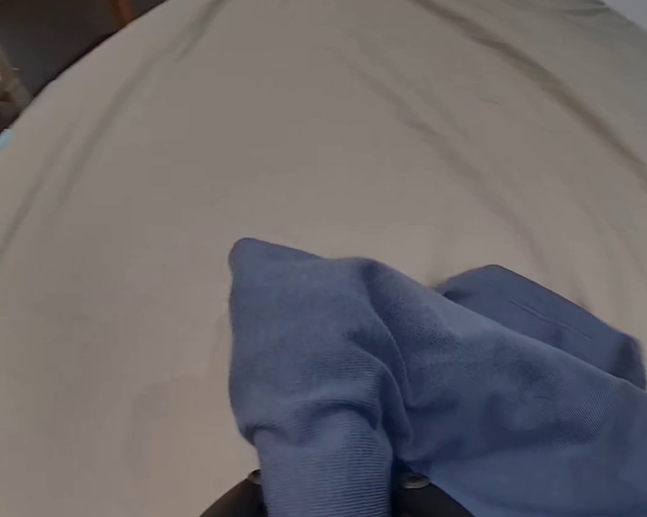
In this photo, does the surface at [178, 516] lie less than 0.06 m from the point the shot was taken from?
No
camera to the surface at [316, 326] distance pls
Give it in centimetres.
About 9.8 cm
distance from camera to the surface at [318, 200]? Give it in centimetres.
About 22.1 cm
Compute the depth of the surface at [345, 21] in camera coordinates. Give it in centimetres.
About 37.2 cm
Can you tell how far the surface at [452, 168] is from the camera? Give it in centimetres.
About 23.6 cm
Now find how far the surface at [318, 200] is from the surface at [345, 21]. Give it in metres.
About 0.302 m
